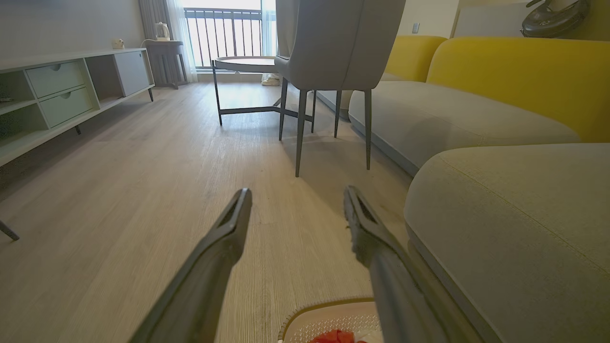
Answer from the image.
> what is distance between pixel 512,159 and pixel 177,18
Report lengths in inches.
Just about 144.5 inches.
> How far from the camera would you say pixel 253,288 is (inches)?
It's about 24.3 inches away.
> what is distance between pixel 253,288 and pixel 408,156
Report lengths in inches.
Looks like 34.2 inches.
> Depth estimate for pixel 525,43, please. Report lengths in inches.
Its depth is about 42.8 inches.
> Work out how far pixel 97,160 is from the camera's viewpoint. Report lengths in inches.
Roughly 48.4 inches.
> How far would I have to move to get from pixel 525,43 to pixel 97,160 in a straight line (inches)?
They're about 90.1 inches apart.
> Distance of pixel 512,159 from the lens (inches)?
About 20.9 inches.
> What's the front-to-back distance from pixel 408,156 to pixel 96,100, relative to the camera (inches)?
It's 13.6 inches deeper.
